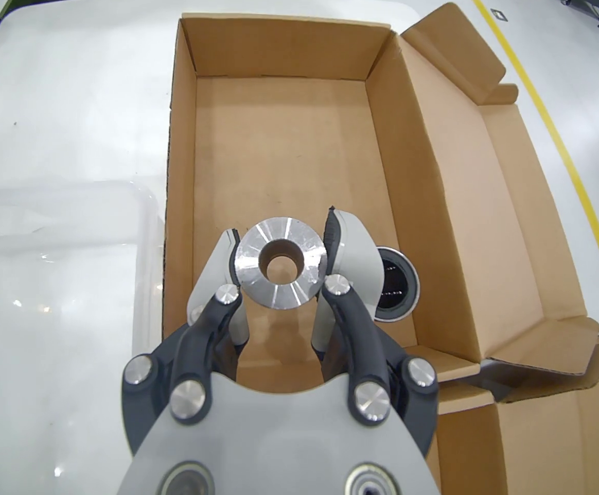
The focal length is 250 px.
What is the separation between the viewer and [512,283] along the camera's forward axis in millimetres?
246

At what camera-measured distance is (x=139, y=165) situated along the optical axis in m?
0.235

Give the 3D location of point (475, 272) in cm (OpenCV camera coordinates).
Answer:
(13.7, 2.0, 19.3)

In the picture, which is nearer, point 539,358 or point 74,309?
point 539,358

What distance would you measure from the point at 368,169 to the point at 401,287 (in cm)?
14.6

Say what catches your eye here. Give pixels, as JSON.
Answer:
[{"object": "metal ring", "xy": [281, 267]}]

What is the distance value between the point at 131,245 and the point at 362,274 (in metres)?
0.213

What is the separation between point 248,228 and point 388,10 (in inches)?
15.65

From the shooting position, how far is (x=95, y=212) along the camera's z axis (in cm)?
15.5

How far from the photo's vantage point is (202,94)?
256 mm

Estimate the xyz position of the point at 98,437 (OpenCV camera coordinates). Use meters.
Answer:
(-0.162, 0.153, 0.187)

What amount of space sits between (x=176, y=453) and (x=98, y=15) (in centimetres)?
46.1

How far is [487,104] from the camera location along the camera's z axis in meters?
0.344

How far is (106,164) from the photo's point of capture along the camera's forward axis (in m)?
0.231

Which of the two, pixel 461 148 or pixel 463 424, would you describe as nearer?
pixel 463 424

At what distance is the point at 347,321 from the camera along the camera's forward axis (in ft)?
0.263

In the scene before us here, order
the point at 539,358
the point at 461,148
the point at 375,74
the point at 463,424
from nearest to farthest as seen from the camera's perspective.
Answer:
1. the point at 539,358
2. the point at 463,424
3. the point at 461,148
4. the point at 375,74

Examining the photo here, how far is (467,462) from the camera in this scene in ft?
0.631
